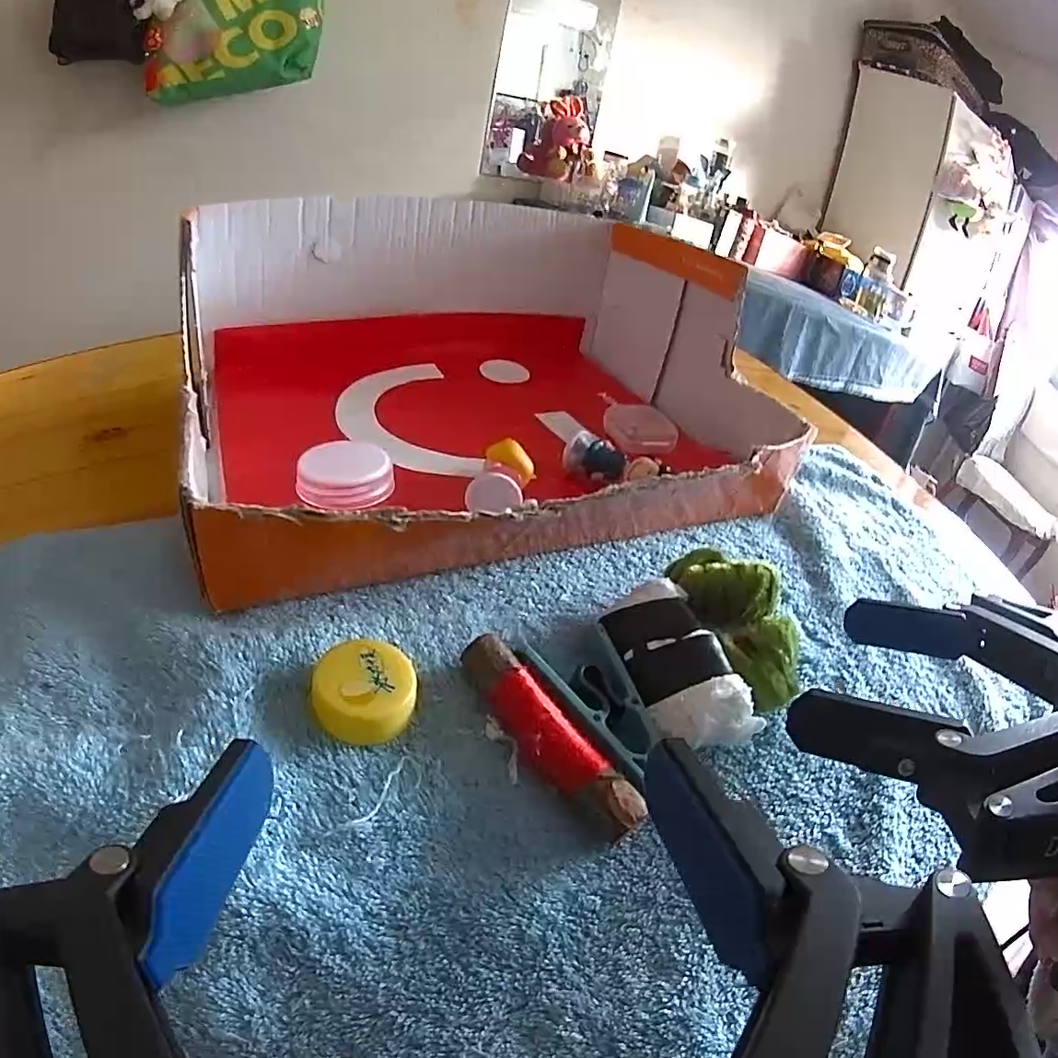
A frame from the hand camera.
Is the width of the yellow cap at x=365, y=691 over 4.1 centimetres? No
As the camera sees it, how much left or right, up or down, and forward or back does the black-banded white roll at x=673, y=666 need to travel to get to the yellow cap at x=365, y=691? Left 9.0 centimetres; down 0.4 centimetres; back 1.3 centimetres
